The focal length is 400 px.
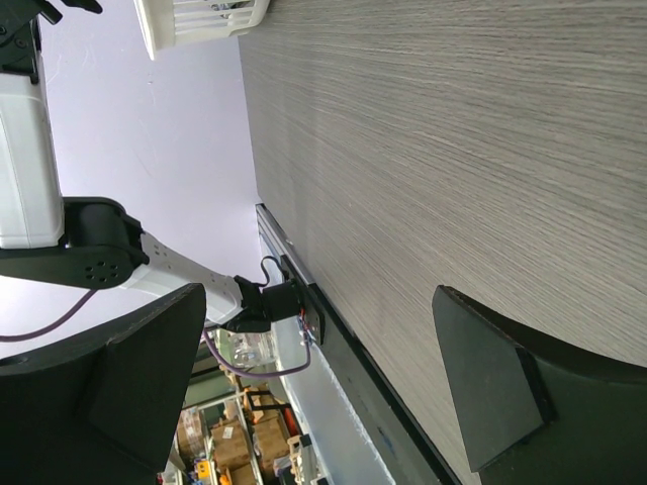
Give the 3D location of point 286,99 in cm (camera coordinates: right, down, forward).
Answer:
(-5.3, -19.7, 54.5)

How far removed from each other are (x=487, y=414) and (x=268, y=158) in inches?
26.26

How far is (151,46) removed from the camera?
476 millimetres

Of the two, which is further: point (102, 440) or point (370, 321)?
point (370, 321)

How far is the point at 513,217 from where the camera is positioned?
222 millimetres

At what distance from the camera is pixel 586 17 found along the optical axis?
0.162 m

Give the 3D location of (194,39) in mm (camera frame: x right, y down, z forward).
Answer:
(-169, -262, 508)

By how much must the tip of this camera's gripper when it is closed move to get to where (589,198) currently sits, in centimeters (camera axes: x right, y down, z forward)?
(12.3, -3.8, 2.9)

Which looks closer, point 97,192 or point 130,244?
point 130,244

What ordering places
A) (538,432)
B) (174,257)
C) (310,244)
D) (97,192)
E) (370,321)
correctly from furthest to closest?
(97,192), (310,244), (174,257), (370,321), (538,432)

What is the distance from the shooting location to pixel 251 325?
2.097 ft

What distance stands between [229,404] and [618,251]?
11.944 feet

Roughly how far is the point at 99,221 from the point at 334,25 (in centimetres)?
30.4

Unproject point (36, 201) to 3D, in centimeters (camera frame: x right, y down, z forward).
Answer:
(-25.0, -3.5, 34.0)

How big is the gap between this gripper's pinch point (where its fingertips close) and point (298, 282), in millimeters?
527

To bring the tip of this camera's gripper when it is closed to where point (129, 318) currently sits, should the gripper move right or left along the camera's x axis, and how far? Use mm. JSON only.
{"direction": "left", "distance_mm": 48}

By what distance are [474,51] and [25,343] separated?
95.4 centimetres

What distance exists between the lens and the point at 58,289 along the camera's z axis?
79.4 centimetres

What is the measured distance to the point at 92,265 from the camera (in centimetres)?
39.2

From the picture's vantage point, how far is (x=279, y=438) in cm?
326.5

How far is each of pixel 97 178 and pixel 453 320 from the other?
81.3 centimetres

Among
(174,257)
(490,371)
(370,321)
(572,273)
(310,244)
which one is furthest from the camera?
(310,244)

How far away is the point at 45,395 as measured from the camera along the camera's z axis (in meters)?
0.064

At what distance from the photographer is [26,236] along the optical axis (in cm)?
35.2

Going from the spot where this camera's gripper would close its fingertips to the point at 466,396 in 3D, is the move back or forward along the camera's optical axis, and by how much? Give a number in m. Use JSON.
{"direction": "back", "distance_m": 0.036}

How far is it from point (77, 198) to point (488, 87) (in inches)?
16.15

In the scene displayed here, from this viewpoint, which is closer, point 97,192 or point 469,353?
point 469,353
